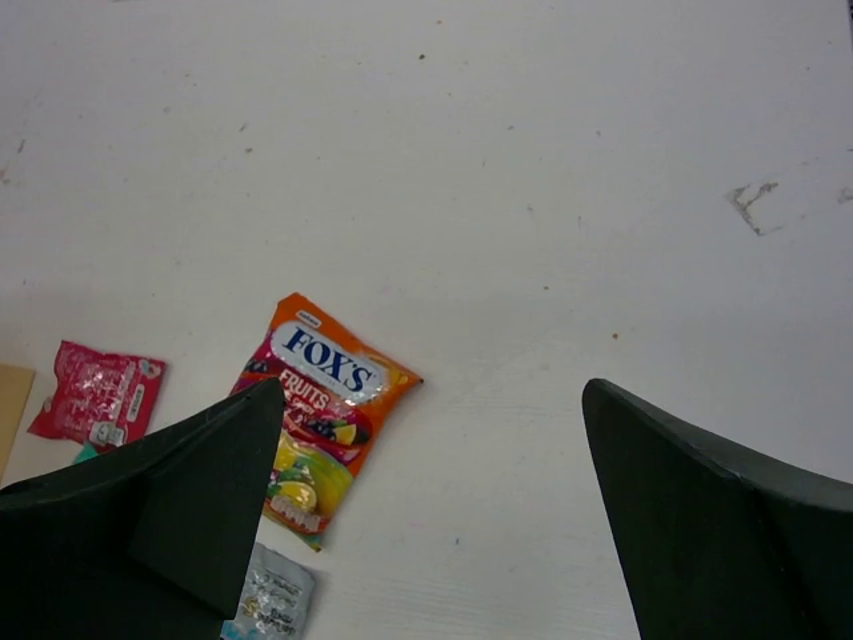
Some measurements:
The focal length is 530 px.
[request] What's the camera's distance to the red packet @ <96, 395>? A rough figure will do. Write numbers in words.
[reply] Forty-four centimetres
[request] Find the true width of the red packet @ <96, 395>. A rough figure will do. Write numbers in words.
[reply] Nine centimetres
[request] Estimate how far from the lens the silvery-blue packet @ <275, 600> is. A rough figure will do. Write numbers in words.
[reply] Thirty-nine centimetres
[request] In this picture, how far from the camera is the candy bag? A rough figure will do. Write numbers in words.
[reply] Thirty-nine centimetres
